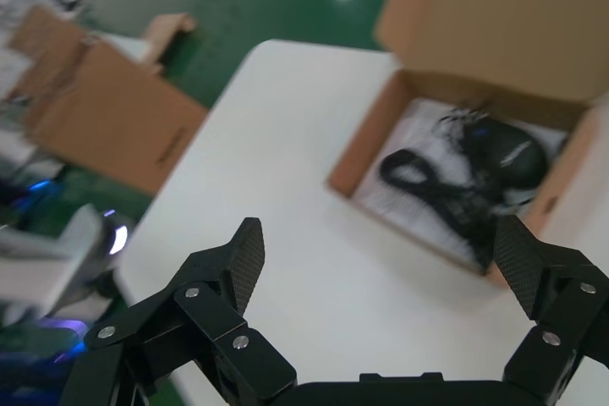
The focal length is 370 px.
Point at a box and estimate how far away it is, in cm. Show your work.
Location: (111, 118)
Endpoints: (59, 156), (123, 56)
Apparent size = sqrt((123 - 59)^2 + (156 - 56)^2) = 119 px
True size ≈ 39.4 cm
Distance = focal length * true size / apparent size = 370 * 39.4 / 119 = 122.5 cm
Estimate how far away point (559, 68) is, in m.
0.330
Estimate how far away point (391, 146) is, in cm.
48.3
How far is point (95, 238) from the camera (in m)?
1.896
